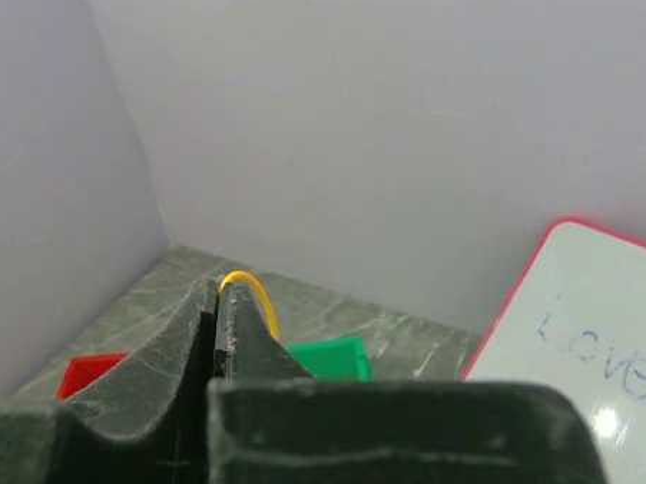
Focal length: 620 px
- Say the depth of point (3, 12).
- 30.0 inches
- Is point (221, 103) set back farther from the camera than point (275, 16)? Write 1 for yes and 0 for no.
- 1
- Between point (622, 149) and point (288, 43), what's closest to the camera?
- Point (622, 149)
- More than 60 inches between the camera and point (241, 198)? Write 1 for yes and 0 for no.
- 0
